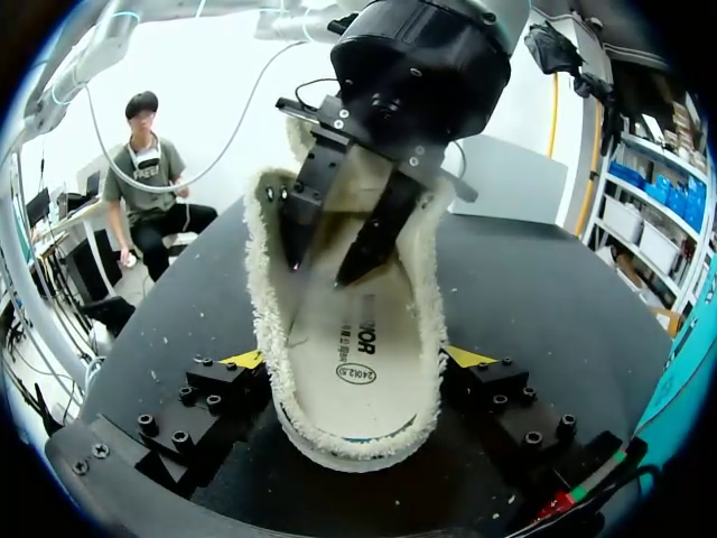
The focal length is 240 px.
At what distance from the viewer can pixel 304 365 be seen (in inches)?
3.85

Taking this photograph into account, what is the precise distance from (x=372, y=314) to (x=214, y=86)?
1.66 meters

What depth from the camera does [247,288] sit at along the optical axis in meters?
0.18

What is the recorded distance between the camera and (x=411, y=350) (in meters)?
0.11

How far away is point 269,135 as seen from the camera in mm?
1164

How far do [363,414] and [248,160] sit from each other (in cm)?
152.7

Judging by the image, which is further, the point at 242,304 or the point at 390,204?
the point at 242,304

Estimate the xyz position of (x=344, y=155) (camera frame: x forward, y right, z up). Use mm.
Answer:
(129, -10, 65)

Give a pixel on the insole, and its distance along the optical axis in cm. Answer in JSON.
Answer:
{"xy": [355, 349], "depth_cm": 11.2}

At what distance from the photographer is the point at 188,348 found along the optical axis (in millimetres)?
123

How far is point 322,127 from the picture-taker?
0.12 metres

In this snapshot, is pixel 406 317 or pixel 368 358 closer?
pixel 368 358

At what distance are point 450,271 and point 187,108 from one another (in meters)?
1.77

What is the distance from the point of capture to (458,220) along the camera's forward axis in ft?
1.13

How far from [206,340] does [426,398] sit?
0.460ft

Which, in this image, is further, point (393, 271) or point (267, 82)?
point (267, 82)

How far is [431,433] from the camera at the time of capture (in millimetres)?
94

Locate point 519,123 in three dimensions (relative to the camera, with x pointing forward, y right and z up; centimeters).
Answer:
(111.0, 105.4, 95.1)
